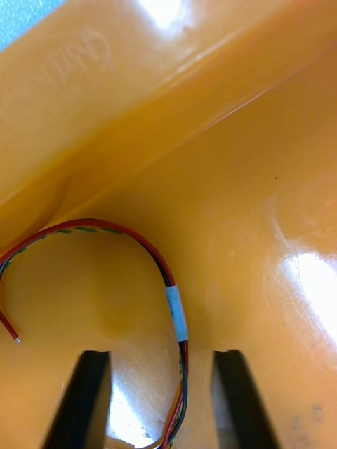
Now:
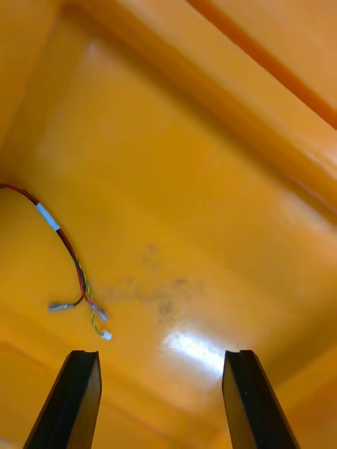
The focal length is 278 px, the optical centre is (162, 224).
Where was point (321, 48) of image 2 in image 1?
out of view
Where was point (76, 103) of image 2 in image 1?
[326, 156]
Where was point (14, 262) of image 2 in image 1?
[61, 359]
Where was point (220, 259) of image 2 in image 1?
out of view
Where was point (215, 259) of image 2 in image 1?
out of view
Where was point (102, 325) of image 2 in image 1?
out of view
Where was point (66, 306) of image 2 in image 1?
out of view
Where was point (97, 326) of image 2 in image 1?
out of view
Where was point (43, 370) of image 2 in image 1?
out of view
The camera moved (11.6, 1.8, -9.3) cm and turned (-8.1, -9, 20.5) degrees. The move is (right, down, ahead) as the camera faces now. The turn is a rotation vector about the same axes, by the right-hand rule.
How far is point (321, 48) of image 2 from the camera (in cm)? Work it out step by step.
Match in image 1: out of view, so can't triangulate
Depth ~ 10.3 cm
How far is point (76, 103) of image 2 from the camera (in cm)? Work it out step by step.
Match in image 1: (326, 156)
Lens distortion: small
With the camera's turn undone = (326, 156) rotated by (8.1, 9, -20.5) degrees = (354, 30)
Parallax in x = 354 - 76 = 278 px
Pixels from centre = 354 - 162 = 192 px
Depth = (focal length * move right - pixels from centre * move ahead) / parallax = (278 * 11.6 - 192 * (-9.3)) / 278 = (3224.8 - (-1785.6)) / 278 = 5010.4 / 278 = 18.0 cm
